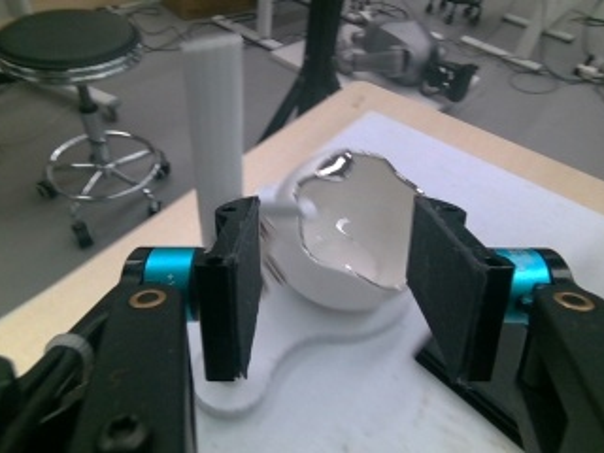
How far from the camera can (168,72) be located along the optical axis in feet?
6.227

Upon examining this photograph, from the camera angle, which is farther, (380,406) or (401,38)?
(401,38)

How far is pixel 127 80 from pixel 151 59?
230mm

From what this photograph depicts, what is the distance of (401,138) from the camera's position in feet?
1.874

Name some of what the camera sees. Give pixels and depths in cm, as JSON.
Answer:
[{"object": "post", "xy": [214, 121], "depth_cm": 14.4}]

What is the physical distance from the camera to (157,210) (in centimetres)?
125.8

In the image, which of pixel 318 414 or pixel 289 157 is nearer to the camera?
pixel 318 414

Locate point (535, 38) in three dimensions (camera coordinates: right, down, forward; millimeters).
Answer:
(1307, -1054, 2285)

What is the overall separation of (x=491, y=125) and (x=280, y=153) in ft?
5.424

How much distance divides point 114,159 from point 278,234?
1.124 metres

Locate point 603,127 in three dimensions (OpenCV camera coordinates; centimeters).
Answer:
(146.8, -48.4, 198.8)

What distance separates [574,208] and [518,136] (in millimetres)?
1525

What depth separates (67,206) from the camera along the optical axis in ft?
4.226

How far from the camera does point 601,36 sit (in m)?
2.768

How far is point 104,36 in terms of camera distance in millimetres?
950

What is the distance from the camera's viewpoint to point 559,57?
2.490m

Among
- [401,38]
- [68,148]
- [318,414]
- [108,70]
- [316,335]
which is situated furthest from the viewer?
[401,38]

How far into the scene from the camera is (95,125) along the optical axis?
113.9cm
